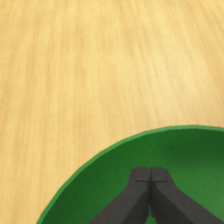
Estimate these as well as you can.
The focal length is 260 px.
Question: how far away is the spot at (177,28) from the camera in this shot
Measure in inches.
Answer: 12.5 in

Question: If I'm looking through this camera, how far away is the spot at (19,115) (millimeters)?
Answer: 278 mm

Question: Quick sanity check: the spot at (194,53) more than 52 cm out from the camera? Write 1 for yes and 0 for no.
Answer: 0

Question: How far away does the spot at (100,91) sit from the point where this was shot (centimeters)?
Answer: 27.9 cm

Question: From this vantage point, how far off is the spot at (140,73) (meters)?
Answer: 0.284 m

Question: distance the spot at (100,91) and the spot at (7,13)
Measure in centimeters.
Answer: 22.9 cm

